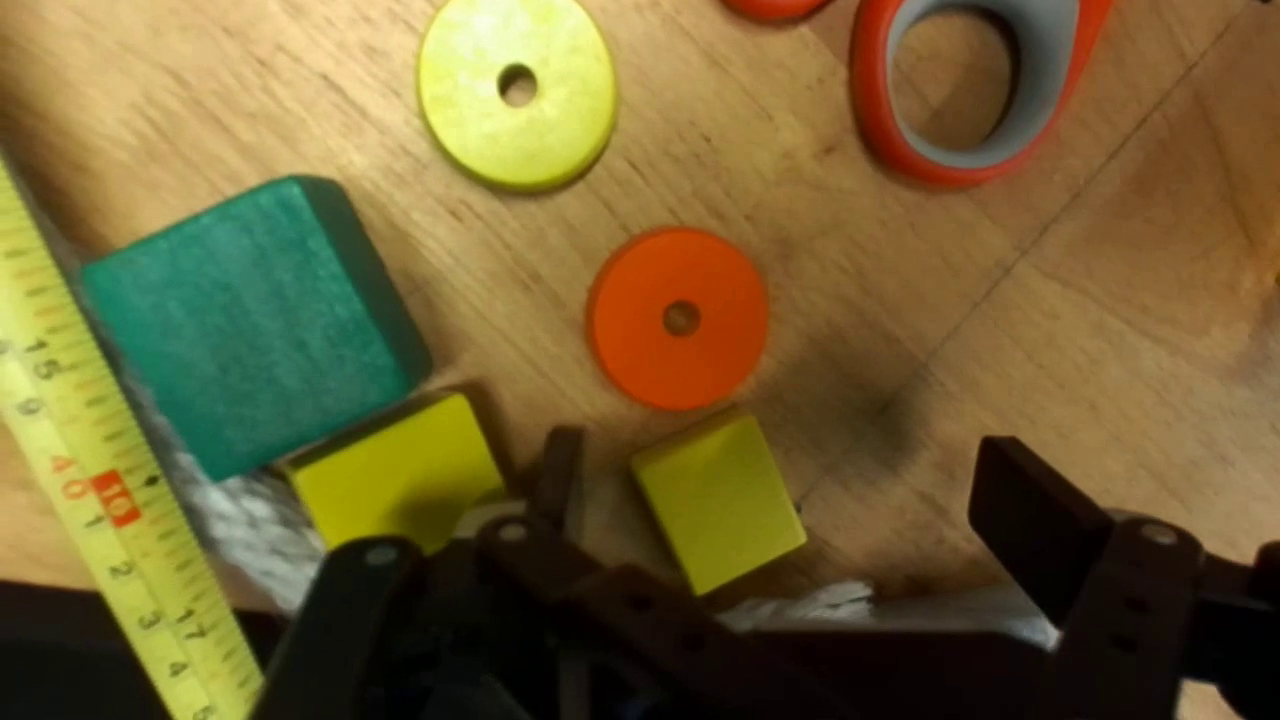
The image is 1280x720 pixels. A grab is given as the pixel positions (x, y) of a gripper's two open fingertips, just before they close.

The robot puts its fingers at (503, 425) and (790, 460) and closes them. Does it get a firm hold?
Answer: No

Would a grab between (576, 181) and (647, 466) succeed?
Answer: No

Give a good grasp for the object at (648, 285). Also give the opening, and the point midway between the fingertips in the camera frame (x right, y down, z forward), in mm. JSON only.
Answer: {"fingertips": [[517, 300], [814, 339]], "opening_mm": 64, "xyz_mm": [6, -9, 153]}

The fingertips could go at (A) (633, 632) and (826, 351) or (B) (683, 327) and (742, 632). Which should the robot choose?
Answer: A

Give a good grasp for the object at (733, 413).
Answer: [[607, 536], [813, 437]]

